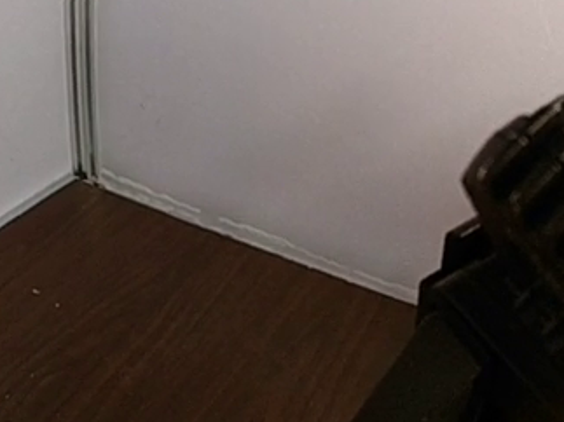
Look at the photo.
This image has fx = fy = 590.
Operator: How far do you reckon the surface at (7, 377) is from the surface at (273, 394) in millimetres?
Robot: about 260 mm
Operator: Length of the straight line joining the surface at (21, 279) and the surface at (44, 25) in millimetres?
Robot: about 341 mm
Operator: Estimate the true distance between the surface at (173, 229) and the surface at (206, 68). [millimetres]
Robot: about 211 mm
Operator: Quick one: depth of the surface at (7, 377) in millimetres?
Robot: about 516 mm
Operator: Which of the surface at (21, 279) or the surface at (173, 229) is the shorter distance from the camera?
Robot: the surface at (21, 279)
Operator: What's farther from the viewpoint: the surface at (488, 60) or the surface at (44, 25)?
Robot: the surface at (44, 25)
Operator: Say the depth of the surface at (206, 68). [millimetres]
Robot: about 720 mm
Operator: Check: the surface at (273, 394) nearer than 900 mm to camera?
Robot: yes
